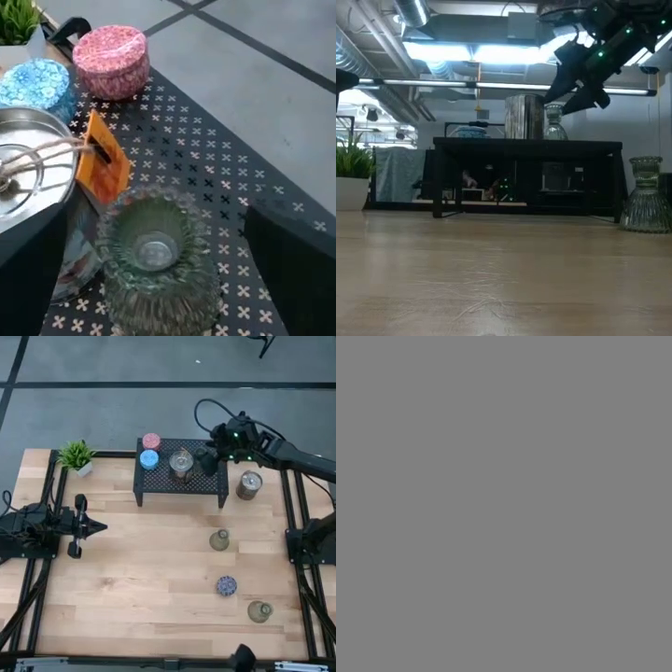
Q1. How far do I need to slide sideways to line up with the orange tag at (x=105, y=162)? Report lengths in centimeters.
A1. Left by 2.3 cm

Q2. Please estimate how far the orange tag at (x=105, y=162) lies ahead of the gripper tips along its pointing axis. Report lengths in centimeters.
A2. Approx. 3.9 cm

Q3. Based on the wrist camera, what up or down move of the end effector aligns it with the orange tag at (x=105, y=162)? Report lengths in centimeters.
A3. Up by 0.8 cm

